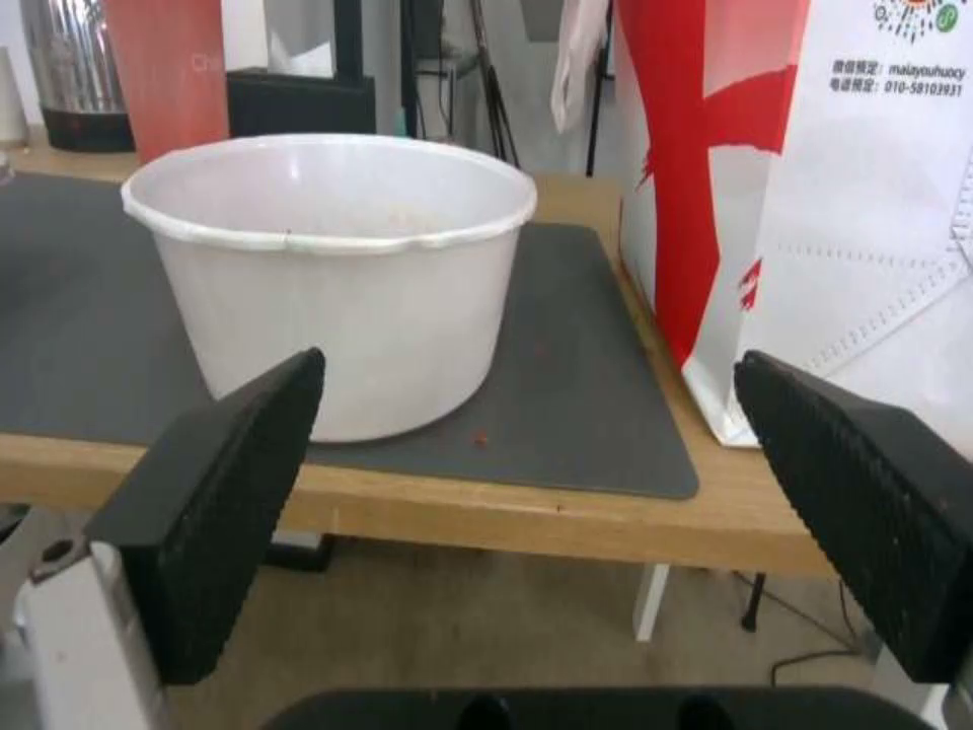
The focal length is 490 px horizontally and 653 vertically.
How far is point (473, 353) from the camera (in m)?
0.284
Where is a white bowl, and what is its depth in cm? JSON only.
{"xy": [390, 280], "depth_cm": 22.3}
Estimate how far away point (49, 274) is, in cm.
39.9
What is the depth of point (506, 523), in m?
0.253
